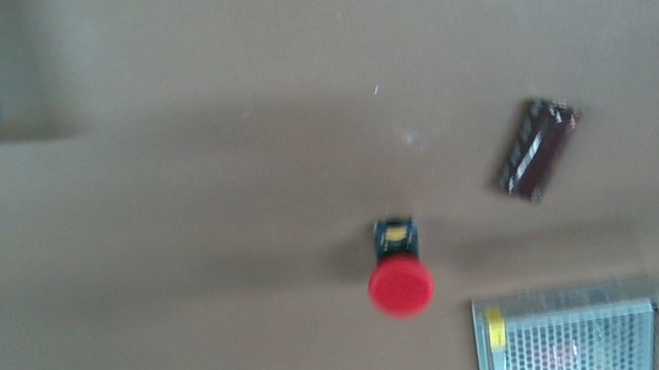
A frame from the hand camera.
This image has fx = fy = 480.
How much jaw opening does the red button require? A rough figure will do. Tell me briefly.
About 0.04 m across.
